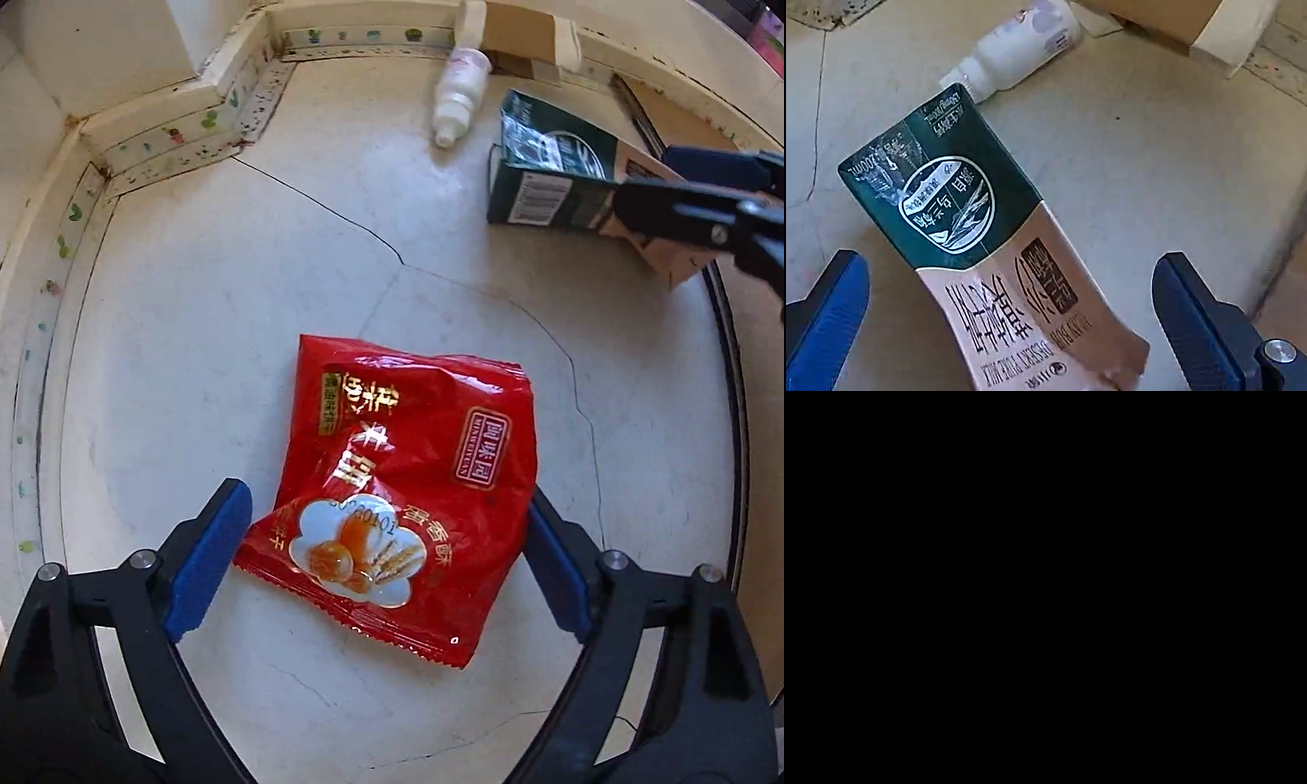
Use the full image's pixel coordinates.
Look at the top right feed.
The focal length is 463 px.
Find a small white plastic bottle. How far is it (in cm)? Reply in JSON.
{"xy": [1028, 45], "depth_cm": 18.2}
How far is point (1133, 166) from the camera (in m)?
0.168
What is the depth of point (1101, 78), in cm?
18.7
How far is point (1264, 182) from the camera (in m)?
0.155
